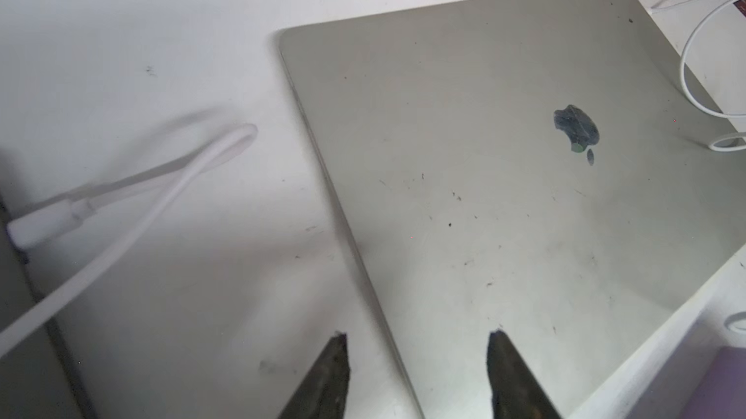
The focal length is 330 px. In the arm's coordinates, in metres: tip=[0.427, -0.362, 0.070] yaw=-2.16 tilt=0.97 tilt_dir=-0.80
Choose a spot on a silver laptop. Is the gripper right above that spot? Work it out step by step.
Silver laptop: at (542, 206)
Spot straight below the gripper: (379, 345)
Error right in the image ~ 0.083 m
Error up in the image ~ 0.061 m
Image right, in the arm's axes = (cos(yaw), sin(yaw)) = (cos(-2.16), sin(-2.16)) = (-0.556, -0.831)
Image up, in the arm's axes = (-sin(yaw), cos(yaw)) = (0.831, -0.556)
Move = error right * image right + error up * image up = 0.083 * (-0.556, -0.831) + 0.061 * (0.831, -0.556) = (0.005, -0.103) m
New position = tip + move = (0.427, -0.362) + (0.005, -0.103) = (0.432, -0.465) m
Distance to move = sqrt(0.005**2 + (-0.103)**2) = 0.103 m
Lined up (within 0.02 m)? 0.103 >= 0.02, so no
